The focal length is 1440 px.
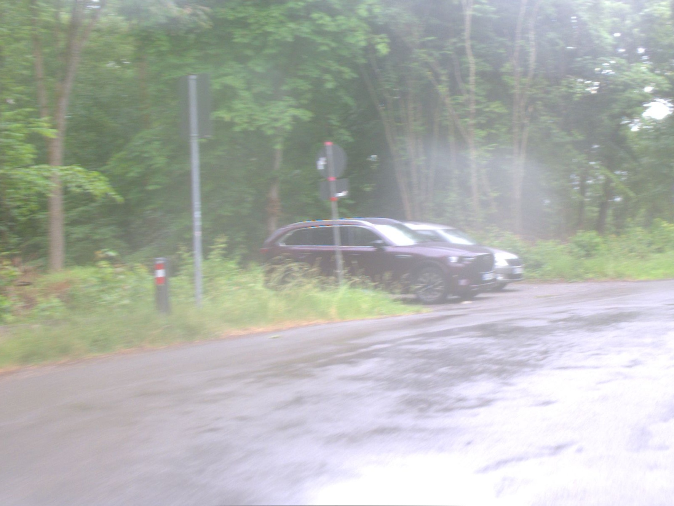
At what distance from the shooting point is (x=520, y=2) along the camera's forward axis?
164ft

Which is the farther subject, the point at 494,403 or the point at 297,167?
the point at 297,167

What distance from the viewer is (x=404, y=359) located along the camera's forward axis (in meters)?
14.5

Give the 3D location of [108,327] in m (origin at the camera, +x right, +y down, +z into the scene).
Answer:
(-2.64, 0.85, 16.65)

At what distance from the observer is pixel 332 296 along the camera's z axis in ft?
70.1

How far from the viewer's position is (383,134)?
58417 mm

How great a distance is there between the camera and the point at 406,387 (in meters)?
12.5

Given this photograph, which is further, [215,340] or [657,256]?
[657,256]

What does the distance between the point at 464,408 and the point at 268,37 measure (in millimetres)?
32056

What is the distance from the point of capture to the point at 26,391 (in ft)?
41.4

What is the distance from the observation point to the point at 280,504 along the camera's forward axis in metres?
7.87

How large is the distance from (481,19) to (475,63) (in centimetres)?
705

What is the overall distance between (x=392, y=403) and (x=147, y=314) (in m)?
8.86

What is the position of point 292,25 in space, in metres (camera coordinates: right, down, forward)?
(-1.29, -6.56, 41.89)

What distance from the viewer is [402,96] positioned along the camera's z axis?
5154cm

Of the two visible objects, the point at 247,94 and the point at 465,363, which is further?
the point at 247,94

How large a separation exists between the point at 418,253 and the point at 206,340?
11.7 m

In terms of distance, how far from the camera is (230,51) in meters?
43.0

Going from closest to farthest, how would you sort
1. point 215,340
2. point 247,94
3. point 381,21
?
point 215,340 → point 247,94 → point 381,21

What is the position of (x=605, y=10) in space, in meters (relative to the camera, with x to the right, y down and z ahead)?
(9.04, -8.09, 48.54)

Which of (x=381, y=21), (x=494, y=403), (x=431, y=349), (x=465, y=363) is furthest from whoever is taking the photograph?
(x=381, y=21)

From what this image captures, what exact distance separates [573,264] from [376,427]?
27.2 m

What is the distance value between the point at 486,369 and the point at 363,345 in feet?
9.67
